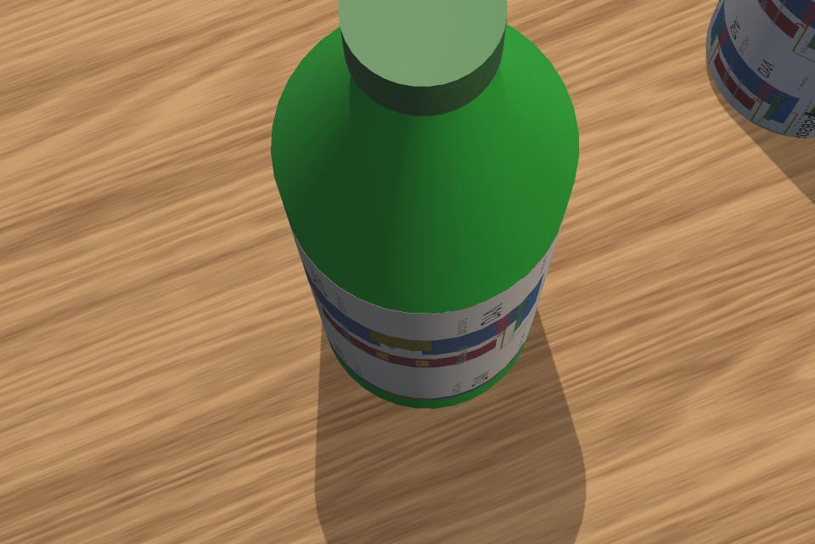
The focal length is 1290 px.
Now determine: the point at 773,4 or the bottle at 425,191, which is farther from the camera?
A) the bottle at 425,191
B) the point at 773,4
B
Estimate how far from the lens the point at 436,257 is.
A) 18.5 centimetres
B) 27.2 centimetres
C) 40.0 centimetres
D) 58.9 centimetres
B
What depth would a depth sensor at the camera report for the point at 451,511?
A) 20.3 centimetres
B) 81.1 centimetres
C) 161.9 centimetres
D) 40.6 centimetres
D
How far off is the point at 142,436 from whoever took this picture?
A) 41.5 centimetres
B) 73.6 centimetres
A
does the point at 178,537 sit further than 80 centimetres away from the lens
A) Yes
B) No
B
If I'm looking through this camera, how far away is the point at 783,394?
A) 41.5 centimetres
B) 87.7 centimetres
A
